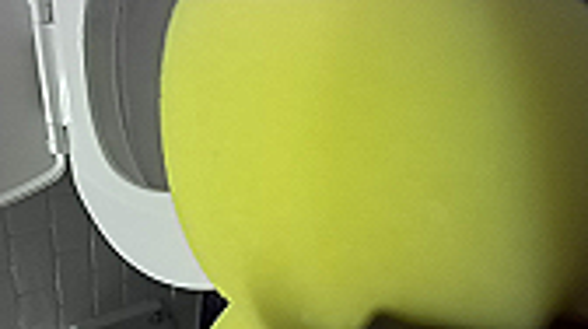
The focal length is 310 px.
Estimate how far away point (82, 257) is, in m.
0.803
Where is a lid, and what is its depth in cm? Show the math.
Location: (33, 162)
Endpoints: (31, 26), (31, 194)
Size in pixels = 194 − 26 = 168 px
Physical size ≈ 22.0 cm
Distance from the camera = focal length × physical size / size in pixels = 310 × 22.0 / 168 = 40.6 cm
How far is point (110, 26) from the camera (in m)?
0.381
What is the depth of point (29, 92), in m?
0.399
